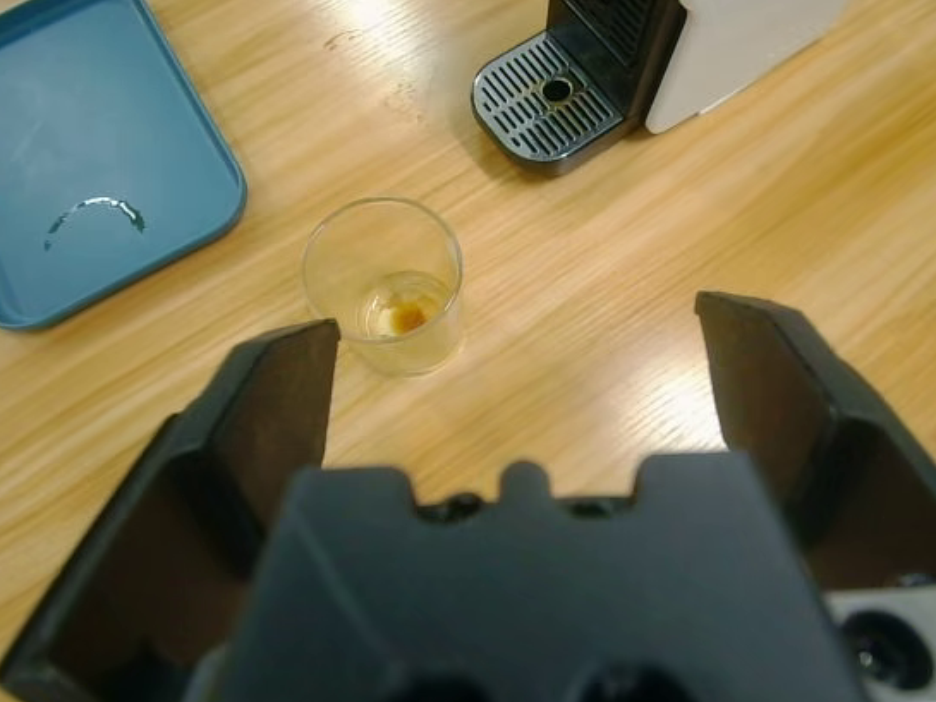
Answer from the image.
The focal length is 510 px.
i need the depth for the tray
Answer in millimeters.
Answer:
Approx. 321 mm.
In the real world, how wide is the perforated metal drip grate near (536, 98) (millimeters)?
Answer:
Approx. 72 mm.
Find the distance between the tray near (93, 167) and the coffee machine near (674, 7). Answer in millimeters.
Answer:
Approx. 357 mm.
